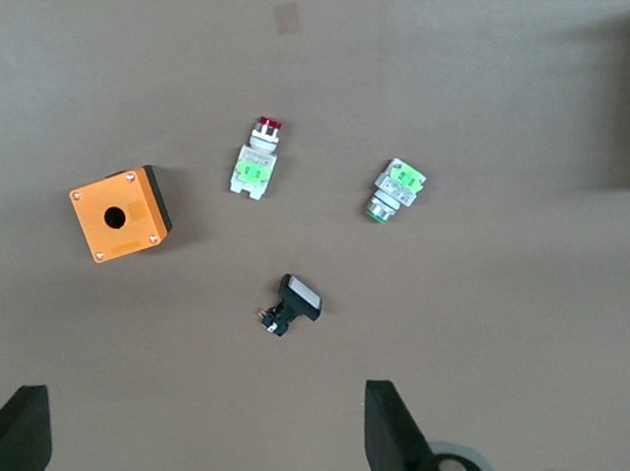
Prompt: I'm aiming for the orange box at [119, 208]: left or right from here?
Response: left

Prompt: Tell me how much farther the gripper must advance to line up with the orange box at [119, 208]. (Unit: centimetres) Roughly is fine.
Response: 36

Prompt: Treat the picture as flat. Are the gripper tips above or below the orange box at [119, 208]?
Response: below

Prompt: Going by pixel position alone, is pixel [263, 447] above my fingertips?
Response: no

